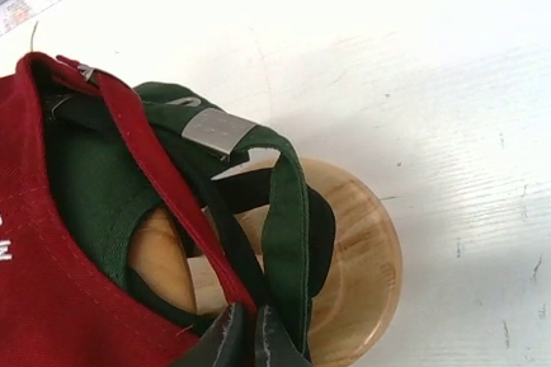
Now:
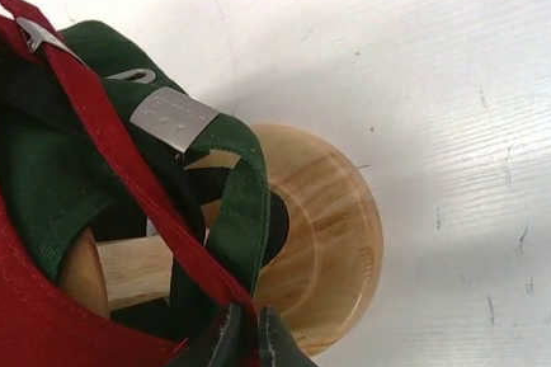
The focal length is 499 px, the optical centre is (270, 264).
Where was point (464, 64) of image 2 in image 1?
[485, 109]
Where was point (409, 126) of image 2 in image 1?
[433, 163]
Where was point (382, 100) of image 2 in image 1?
[409, 139]
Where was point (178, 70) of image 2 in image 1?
[216, 102]
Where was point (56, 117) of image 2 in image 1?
moved
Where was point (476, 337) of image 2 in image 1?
[492, 358]
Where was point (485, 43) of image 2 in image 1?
[505, 92]
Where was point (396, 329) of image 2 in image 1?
[416, 349]
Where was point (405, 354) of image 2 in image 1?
out of view
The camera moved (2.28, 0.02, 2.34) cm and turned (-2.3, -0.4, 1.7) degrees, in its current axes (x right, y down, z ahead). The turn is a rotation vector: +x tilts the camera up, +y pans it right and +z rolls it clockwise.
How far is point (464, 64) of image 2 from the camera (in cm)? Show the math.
In image 1: (485, 109)
Lens distortion: small
Without the rotation = (485, 109) rotated by (2.3, 0.4, -1.7) degrees = (487, 80)
Shift in x = 487 − 464 = 23 px
Pixels from centre = 487 − 270 = 217 px
Depth = (focal length × move right − pixels from centre × move ahead) / shift = (499 × 2.28 − 217 × 2.34) / 23 = (1137.72 − 507.78) / 23 = 629.94 / 23 = 27.4 cm
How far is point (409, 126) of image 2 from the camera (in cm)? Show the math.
In image 1: (433, 163)
Lens distortion: small
Without the rotation = (433, 163) rotated by (2.3, 0.4, -1.7) degrees = (435, 137)
Shift in x = 435 − 409 = 26 px
Pixels from centre = 435 − 270 = 165 px
Depth = (focal length × move right − pixels from centre × move ahead) / shift = (499 × 2.28 − 165 × 2.34) / 26 = (1137.72 − 386.1) / 26 = 751.62 / 26 = 28.9 cm
